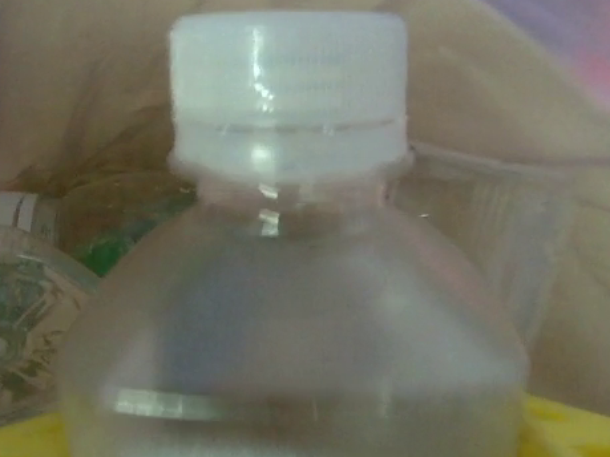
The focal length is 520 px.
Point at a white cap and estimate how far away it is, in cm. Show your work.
Pixel: (290, 97)
Endpoints: (287, 13), (291, 181)
Size in pixels = sqrt((291 - 287)**2 + (181 - 13)**2) = 168 px
Physical size ~ 2.4 cm
Distance = focal length * physical size / size in pixels = 520 * 2.4 / 168 = 7.4 cm
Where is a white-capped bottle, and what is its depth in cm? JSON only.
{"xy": [293, 365], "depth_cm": 6.2}
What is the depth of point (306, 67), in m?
0.071
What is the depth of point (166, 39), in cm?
15.7
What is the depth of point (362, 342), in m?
0.065
